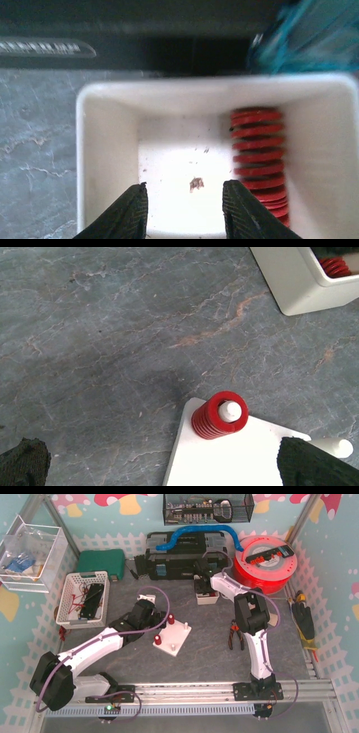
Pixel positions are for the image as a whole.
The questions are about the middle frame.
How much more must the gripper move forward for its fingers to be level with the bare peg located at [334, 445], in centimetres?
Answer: The approach depth from the fingertips to the bare peg located at [334, 445] is about 5.9 centimetres.
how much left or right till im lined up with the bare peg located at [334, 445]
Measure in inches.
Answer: I need to move sideways to line up with the bare peg located at [334, 445], and the move is 4.6 inches to the right.
